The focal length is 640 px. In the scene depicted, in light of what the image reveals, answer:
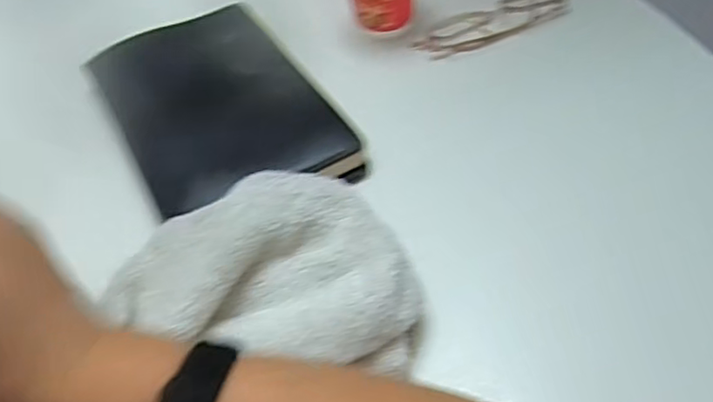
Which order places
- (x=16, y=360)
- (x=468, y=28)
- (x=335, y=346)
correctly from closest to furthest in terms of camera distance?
1. (x=16, y=360)
2. (x=335, y=346)
3. (x=468, y=28)

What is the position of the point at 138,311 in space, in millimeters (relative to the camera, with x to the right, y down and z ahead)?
(-119, 60, 361)

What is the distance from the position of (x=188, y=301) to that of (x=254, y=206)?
2.41 inches

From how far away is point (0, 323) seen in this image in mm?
248

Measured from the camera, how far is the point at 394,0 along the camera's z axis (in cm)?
52.3

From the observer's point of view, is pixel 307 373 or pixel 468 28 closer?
pixel 307 373

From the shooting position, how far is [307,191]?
0.368 meters

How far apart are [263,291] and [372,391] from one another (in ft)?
0.349

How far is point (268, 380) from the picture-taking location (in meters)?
0.270

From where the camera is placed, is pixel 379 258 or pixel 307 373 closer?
pixel 307 373

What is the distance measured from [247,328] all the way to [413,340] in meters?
0.090

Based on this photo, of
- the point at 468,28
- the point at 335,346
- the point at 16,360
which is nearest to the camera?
the point at 16,360

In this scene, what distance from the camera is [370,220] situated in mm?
365

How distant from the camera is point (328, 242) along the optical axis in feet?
1.187

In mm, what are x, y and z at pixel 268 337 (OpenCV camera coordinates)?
(-46, 71, 345)

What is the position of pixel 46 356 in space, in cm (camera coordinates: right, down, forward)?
(-11.8, 5.9, 25.6)

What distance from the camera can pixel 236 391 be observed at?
0.871 feet

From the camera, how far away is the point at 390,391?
0.282 metres

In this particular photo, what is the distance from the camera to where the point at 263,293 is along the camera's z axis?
1.194ft

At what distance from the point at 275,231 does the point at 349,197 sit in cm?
4.7

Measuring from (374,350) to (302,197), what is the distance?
0.304 feet

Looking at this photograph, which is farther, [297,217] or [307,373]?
[297,217]

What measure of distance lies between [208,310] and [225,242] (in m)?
0.037
